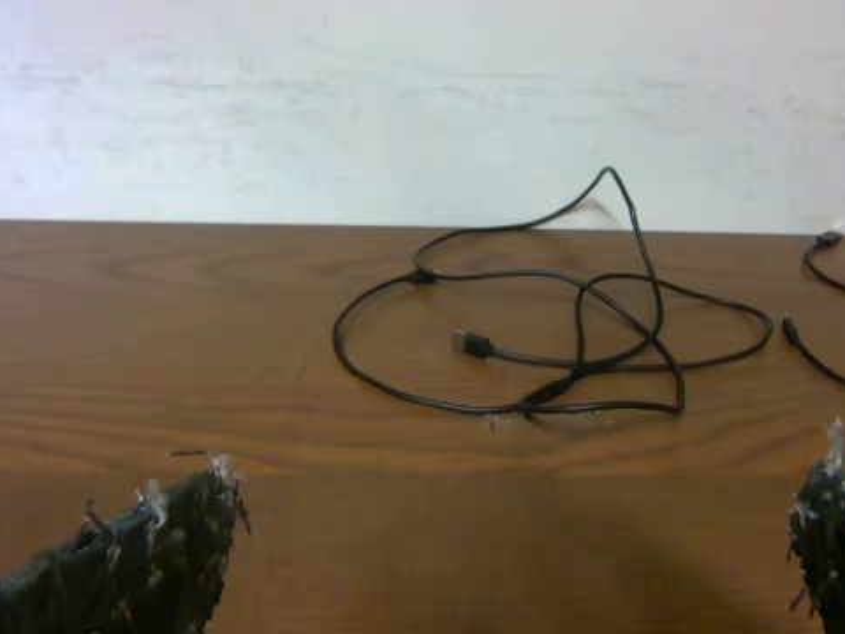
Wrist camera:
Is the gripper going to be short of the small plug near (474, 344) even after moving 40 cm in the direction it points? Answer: no
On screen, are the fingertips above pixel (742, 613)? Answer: yes
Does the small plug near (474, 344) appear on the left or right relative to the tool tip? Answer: left
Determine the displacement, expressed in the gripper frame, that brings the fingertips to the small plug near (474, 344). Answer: 1.9 cm to the left, then 12.2 cm down, then 30.0 cm forward
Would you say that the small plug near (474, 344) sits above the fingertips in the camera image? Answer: yes
